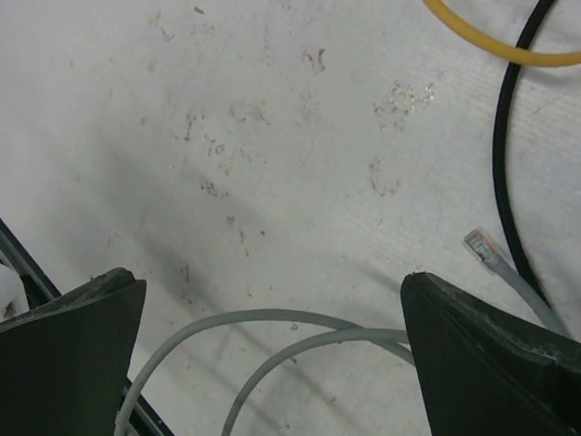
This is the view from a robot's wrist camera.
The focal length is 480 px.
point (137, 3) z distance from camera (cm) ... 41.9
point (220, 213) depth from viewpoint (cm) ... 37.8
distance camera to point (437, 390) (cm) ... 11.9
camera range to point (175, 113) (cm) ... 40.0
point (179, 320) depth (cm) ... 41.6
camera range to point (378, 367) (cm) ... 30.4
